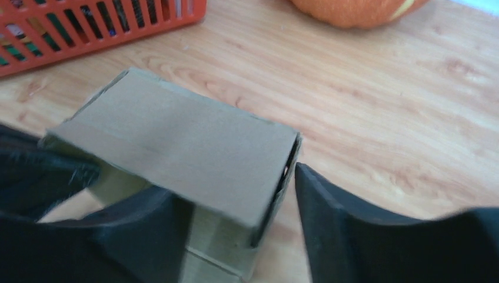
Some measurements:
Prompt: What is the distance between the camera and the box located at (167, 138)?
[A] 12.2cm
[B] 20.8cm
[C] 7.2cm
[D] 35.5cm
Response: A

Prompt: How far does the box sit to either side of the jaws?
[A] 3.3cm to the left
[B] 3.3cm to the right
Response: A

